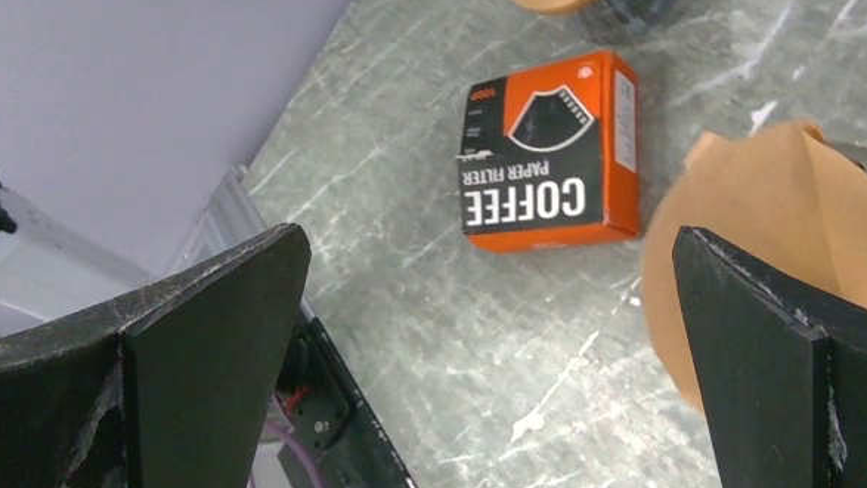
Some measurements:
Question: What is the current distance between the fingertips and the brown paper coffee filter at (771,190) in cm?
Answer: 14.2 cm.

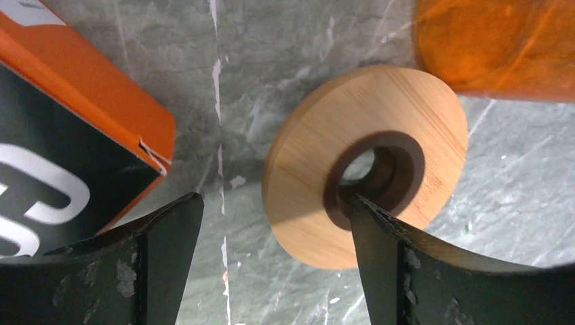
Question: What is the current distance between the fingertips and the round wooden collar at (386,108) in cm?
Answer: 6.9 cm.

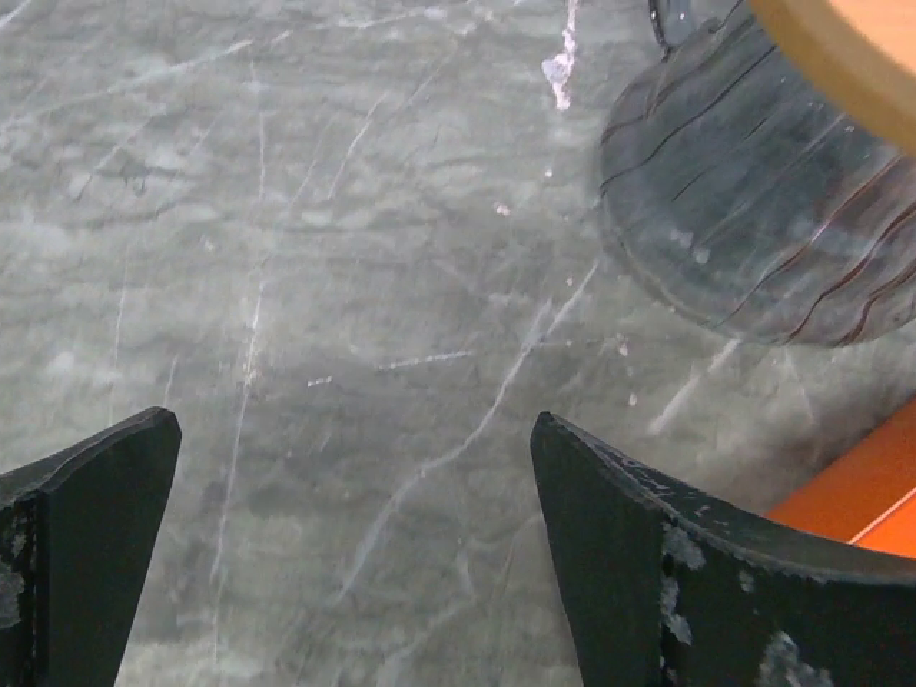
Question: What is the current distance between the fingertips and the round wooden collar at (890,53) in cm?
Answer: 12.0 cm.

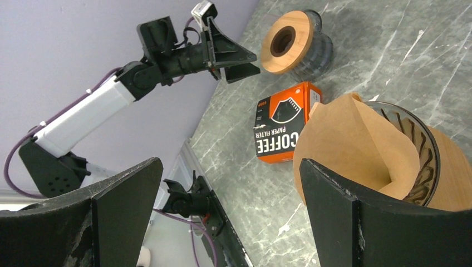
Question: What is the current distance between the fingertips and the brown paper coffee filter at (349,139) in cm?
Answer: 14.0 cm.

